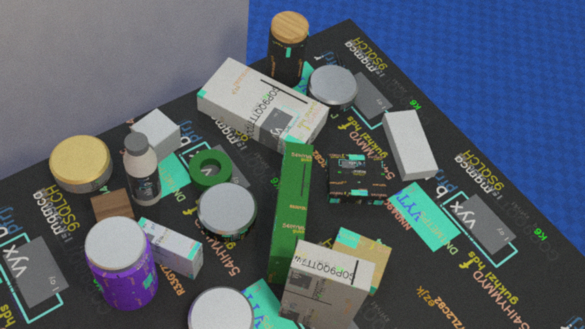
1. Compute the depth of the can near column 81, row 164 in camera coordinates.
86.4 cm.
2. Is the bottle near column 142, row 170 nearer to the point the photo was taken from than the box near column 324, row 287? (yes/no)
No.
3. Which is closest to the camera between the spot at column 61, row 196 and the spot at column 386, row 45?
The spot at column 61, row 196.
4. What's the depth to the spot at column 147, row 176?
81.3 cm.
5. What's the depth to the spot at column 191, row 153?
93.3 cm.
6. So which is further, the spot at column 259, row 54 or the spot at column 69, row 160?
The spot at column 259, row 54.
